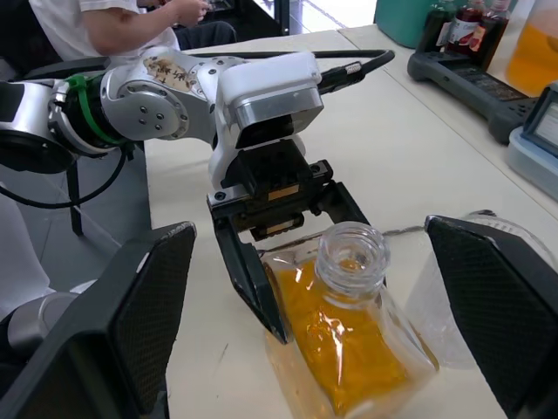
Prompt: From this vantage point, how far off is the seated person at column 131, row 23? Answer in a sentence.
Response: Seen from the camera, the seated person at column 131, row 23 lies at a depth of 33.4 inches.

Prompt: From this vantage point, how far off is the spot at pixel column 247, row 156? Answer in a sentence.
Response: Seen from the camera, the spot at pixel column 247, row 156 lies at a depth of 7.8 inches.

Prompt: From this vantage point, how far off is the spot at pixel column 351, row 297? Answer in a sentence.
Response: Seen from the camera, the spot at pixel column 351, row 297 lies at a depth of 5.6 inches.

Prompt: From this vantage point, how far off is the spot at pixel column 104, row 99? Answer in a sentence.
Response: Seen from the camera, the spot at pixel column 104, row 99 lies at a depth of 9.7 inches.

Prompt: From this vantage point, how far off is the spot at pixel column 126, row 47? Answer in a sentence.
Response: Seen from the camera, the spot at pixel column 126, row 47 lies at a depth of 34.1 inches.

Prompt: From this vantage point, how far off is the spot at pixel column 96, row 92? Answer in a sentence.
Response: Seen from the camera, the spot at pixel column 96, row 92 lies at a depth of 10.1 inches.

